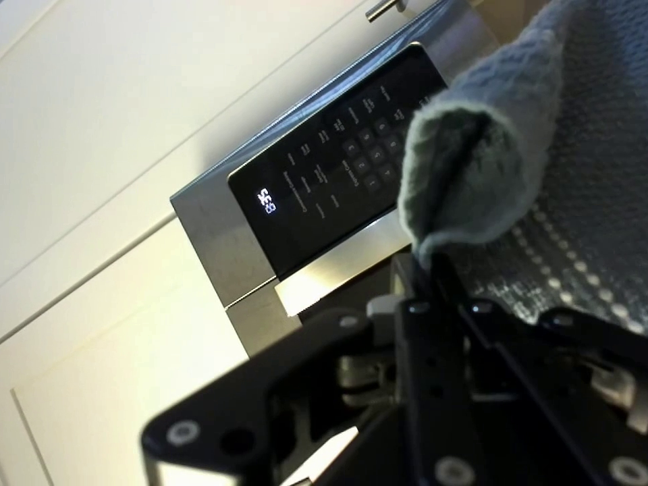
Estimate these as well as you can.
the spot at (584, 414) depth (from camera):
8.0 centimetres
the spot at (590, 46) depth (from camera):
15.5 centimetres
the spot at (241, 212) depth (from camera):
54.4 centimetres
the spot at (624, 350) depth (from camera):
10.7 centimetres
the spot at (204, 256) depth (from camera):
55.9 centimetres
